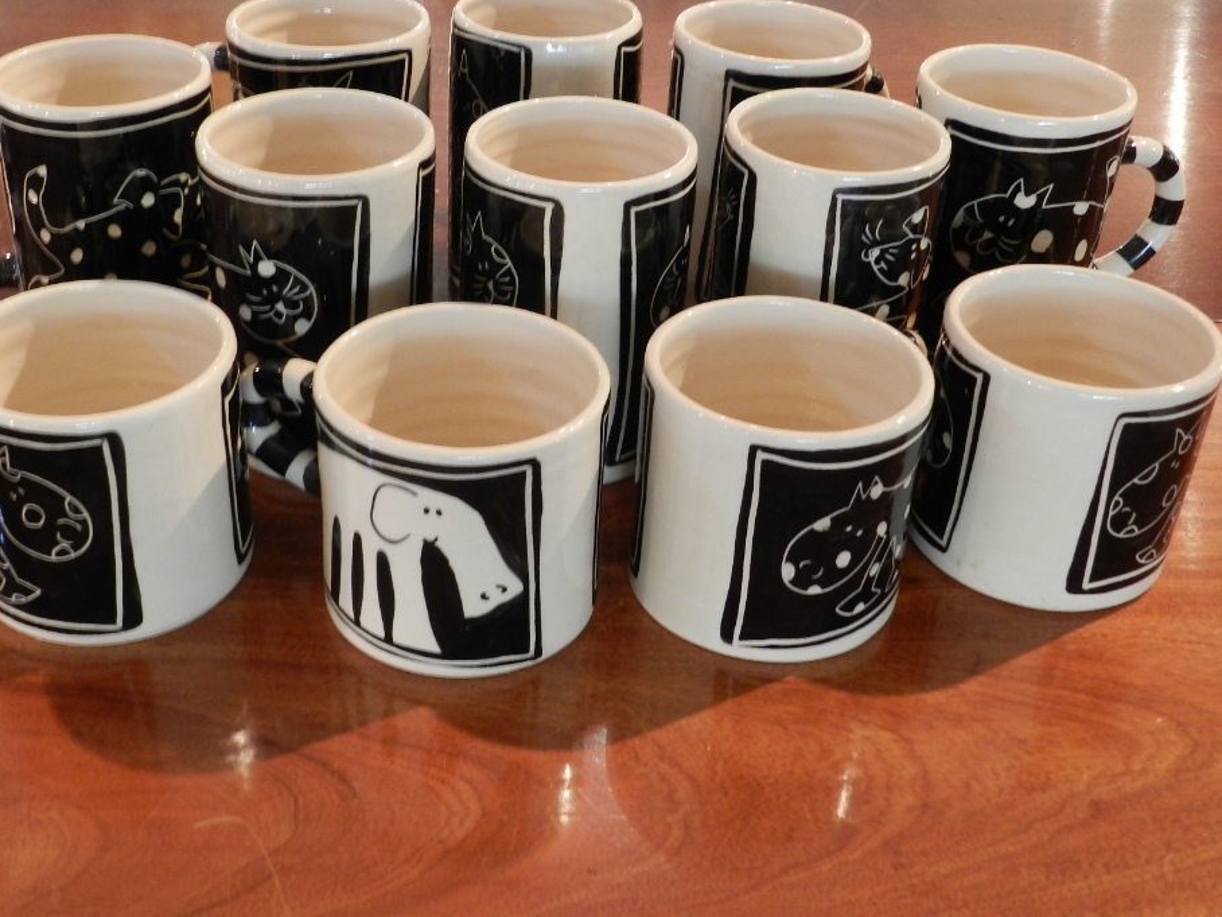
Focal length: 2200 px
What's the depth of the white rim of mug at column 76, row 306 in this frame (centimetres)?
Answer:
~68.9 centimetres
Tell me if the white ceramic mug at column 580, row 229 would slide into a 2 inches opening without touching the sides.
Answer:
no
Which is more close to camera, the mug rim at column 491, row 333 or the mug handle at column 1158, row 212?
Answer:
the mug rim
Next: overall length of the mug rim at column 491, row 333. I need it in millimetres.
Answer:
~85 millimetres
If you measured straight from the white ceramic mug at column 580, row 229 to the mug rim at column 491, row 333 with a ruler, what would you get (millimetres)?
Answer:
~45 millimetres
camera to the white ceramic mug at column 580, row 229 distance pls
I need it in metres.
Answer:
~0.694 metres
